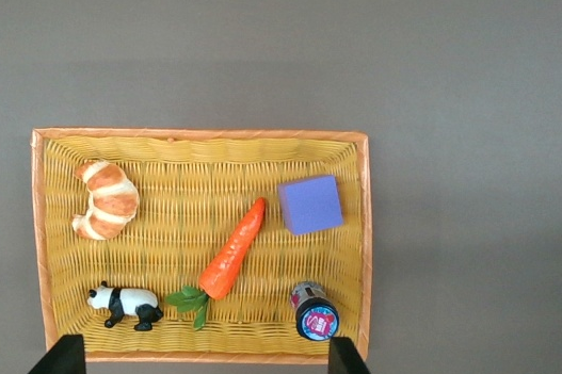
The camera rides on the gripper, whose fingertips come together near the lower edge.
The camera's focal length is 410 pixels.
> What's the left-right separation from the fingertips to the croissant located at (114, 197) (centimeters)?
13cm to the left, roughly.
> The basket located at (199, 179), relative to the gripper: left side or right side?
Hmm, left.
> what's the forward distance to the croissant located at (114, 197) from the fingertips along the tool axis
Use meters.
It's 0.34m.
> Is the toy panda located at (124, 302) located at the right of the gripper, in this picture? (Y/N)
N
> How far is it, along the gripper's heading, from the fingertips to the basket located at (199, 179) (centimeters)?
39cm along the approach axis.
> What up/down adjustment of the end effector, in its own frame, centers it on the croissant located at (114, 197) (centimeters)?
The gripper should go 4cm up.
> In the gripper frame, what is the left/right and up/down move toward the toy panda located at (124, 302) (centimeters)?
Go 13cm to the left and 9cm down.
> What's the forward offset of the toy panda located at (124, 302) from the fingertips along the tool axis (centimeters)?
About 36cm, forward only.
